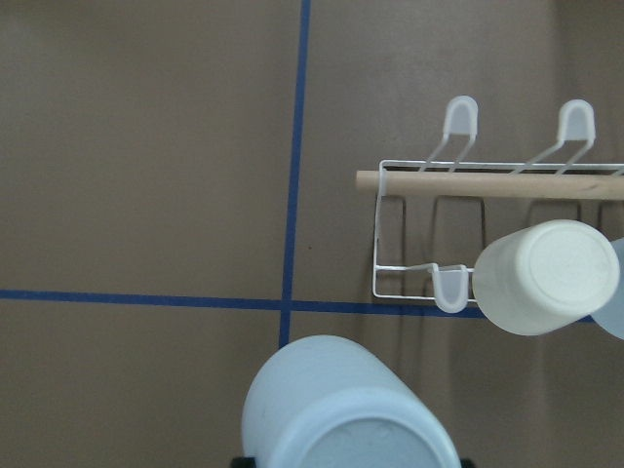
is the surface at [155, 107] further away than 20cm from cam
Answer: Yep
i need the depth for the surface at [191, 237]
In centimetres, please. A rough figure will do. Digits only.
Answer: 46
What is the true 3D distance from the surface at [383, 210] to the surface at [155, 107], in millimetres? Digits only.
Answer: 273
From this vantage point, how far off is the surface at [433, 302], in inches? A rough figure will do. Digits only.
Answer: 16
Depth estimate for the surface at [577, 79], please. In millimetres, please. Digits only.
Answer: 434
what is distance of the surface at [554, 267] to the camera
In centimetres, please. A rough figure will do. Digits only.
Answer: 26
